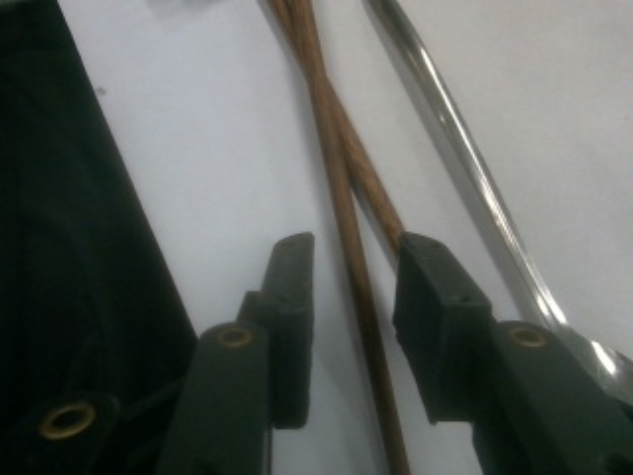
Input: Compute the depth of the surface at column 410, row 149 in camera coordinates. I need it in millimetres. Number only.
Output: 136
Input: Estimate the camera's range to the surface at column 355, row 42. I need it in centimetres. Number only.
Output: 14.8
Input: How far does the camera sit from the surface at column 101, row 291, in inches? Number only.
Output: 6.0
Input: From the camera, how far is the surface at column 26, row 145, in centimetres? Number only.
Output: 18.4
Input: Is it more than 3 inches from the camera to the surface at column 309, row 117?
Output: yes
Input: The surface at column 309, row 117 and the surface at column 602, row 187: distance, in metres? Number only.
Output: 0.096
